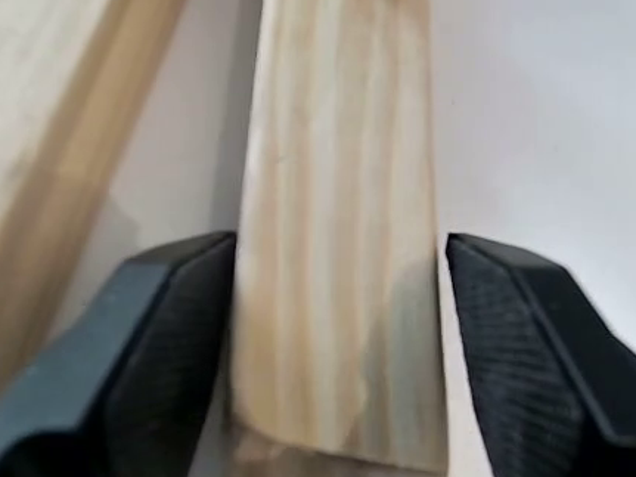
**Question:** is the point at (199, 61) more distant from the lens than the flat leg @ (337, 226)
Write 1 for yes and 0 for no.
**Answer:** 1

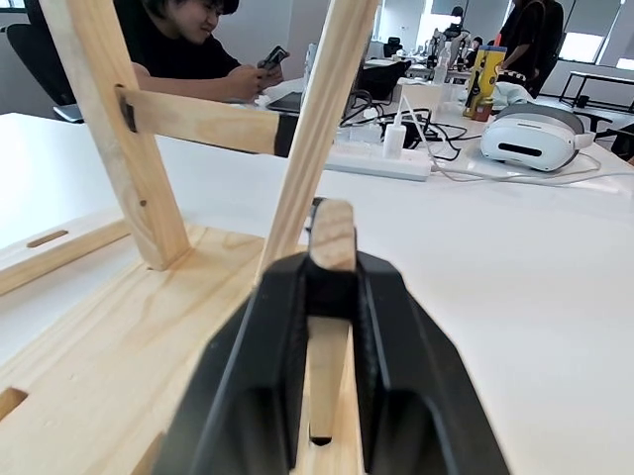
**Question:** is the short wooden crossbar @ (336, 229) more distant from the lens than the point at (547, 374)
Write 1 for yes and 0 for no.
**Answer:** 0

